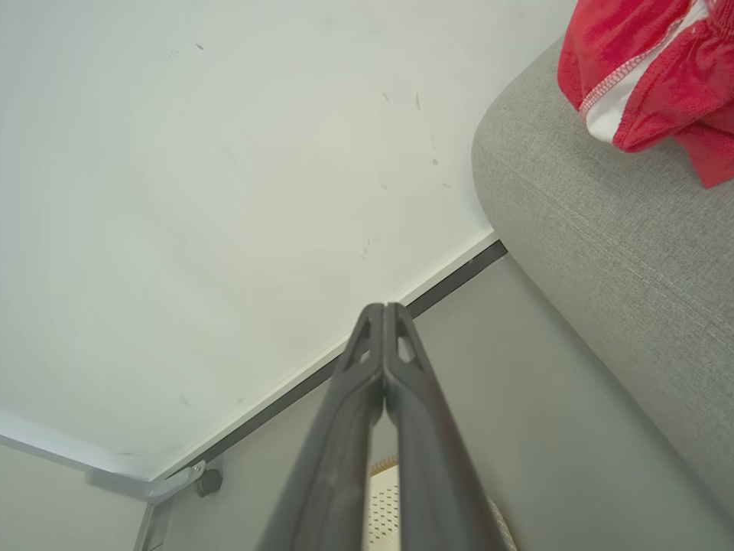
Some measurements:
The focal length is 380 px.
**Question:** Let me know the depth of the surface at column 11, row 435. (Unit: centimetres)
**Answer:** 82.1 centimetres

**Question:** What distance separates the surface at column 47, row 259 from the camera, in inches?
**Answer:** 25.7 inches

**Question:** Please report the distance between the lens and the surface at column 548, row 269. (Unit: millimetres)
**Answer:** 331 millimetres

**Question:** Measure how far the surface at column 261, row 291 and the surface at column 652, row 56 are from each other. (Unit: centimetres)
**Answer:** 65.8 centimetres

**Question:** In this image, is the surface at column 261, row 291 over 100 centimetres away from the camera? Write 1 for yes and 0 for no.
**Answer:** 0

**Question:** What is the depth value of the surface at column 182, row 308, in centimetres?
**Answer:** 72.7 centimetres

